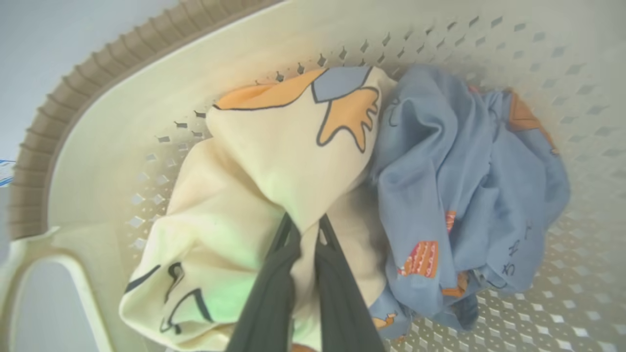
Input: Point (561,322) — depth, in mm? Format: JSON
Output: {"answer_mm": 136}
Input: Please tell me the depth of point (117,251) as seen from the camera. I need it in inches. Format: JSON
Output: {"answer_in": 5.3}
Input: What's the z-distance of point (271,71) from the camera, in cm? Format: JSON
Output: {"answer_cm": 13.1}
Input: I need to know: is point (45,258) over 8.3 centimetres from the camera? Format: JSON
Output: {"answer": true}
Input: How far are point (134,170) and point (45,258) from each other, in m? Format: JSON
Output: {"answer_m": 0.058}
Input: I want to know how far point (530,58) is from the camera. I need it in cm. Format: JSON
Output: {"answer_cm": 12.9}
